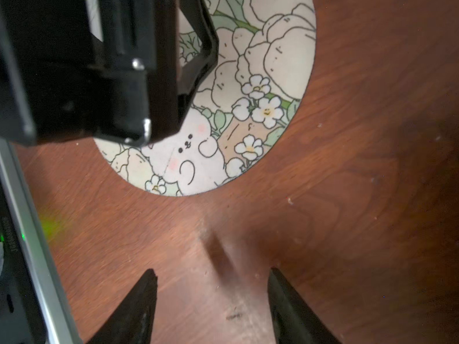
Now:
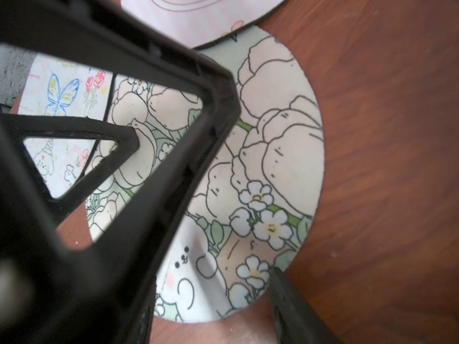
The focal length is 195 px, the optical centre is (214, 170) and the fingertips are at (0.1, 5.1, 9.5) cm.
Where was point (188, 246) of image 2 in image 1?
[192, 133]
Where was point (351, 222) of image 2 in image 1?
[336, 100]
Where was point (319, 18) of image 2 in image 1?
out of view
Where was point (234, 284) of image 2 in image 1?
[231, 158]
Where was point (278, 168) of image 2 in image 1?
[277, 63]
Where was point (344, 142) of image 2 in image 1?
[337, 38]
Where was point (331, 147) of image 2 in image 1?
[320, 45]
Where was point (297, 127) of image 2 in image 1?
[296, 29]
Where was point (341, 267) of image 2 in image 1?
[324, 133]
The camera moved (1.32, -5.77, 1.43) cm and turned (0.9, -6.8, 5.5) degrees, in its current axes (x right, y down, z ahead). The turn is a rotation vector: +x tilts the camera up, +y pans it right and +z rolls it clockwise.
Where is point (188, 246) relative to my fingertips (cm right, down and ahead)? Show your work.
Same point in image 1: (192, 133)
Lens distortion: small
Corrected for the turn = (192, 133) rotated by (-0.9, 6.8, -5.5) degrees = (212, 138)
Parallax in y = 138 - 246 = -108 px
Pixels from centre = 138 - 170 = -32 px
Depth = (focal length * move down - pixels from centre * move ahead) / parallax = (195 * (-5.77) - (-32) * 1.43) / (-108) = (-1125.15 - (-45.76)) / (-108) = -1079.39 / (-108) = 10.0 cm
Right of the camera: about -1.3 cm
Down from the camera: about 3.7 cm
From the fingertips = (right, down, depth) - fingertips = (-1.3, 3.7, 10.0) - (0.1, 5.1, 9.5) = (-1.4, -1.4, 0.5) cm
Would the fingertips close on that exact spot? maybe
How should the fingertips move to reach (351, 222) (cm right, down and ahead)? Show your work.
Same point in image 1: (336, 100)
Lens distortion: small
Corrected for the turn = (336, 100) rotated by (-0.9, 6.8, -5.5) degrees = (362, 84)
Parallax in y = 84 - 222 = -138 px
Pixels from centre = 84 - 170 = -86 px
Depth = (focal length * move down - pixels from centre * move ahead) / parallax = (195 * (-5.77) - (-86) * 1.43) / (-138) = (-1125.15 - (-122.98)) / (-138) = -1002.17 / (-138) = 7.3 cm
Right of the camera: about 5.2 cm
Down from the camera: about 1.8 cm
From the fingertips = (right, down, depth) - fingertips = (5.2, 1.8, 7.3) - (0.1, 5.1, 9.5) = (5.1, -3.3, -2.2) cm
Would the fingertips close on that exact spot? no
